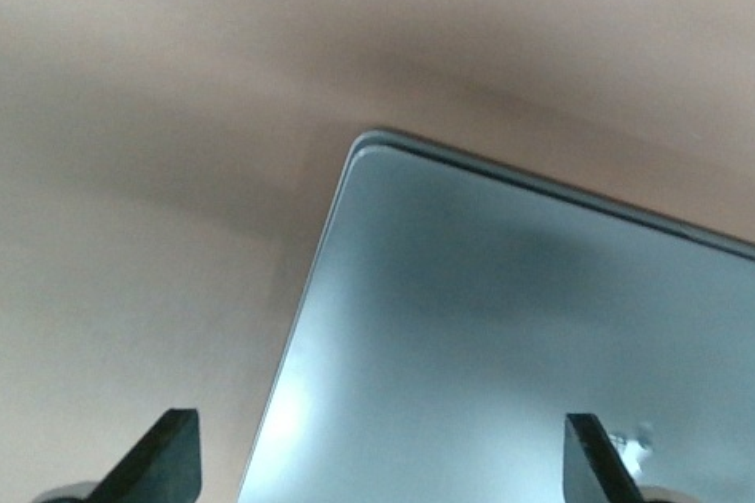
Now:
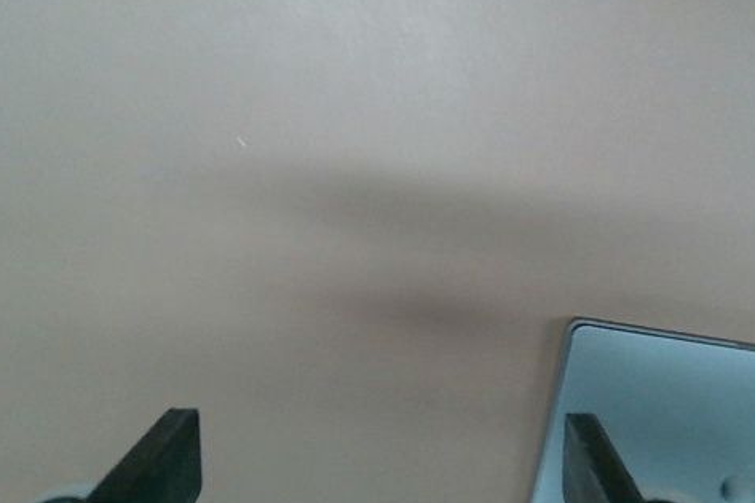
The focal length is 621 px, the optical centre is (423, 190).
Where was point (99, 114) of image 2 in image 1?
out of view
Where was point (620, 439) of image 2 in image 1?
[431, 358]
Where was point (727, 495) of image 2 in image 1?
hidden
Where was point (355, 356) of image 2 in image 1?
out of view
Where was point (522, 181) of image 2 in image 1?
out of view
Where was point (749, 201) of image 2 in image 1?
out of view
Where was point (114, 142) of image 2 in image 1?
out of view
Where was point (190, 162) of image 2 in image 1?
out of view
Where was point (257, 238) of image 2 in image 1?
out of view
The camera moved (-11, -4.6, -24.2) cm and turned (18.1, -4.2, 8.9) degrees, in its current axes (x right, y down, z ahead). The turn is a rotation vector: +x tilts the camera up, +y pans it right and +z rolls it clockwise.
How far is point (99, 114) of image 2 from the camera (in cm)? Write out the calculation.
Match in image 1: out of view, so can't triangulate
Depth by eye ≈ 41.6 cm
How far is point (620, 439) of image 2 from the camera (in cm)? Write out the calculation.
Match in image 1: (431, 358)
Lens distortion: small
Without the rotation = (431, 358) rotated by (-18.1, 4.2, -8.9) degrees = (529, 590)
Shift in y = 590 − 439 = 151 px
Pixels from centre = 590 − 190 = 400 px
Depth = (focal length × move down − pixels from centre × move ahead) ÷ shift = (621 × (-4.6) − 400 × (-24.2)) ÷ 151 = (-2856.6 − (-9680)) ÷ 151 = 6823.4 ÷ 151 = 45.2 cm
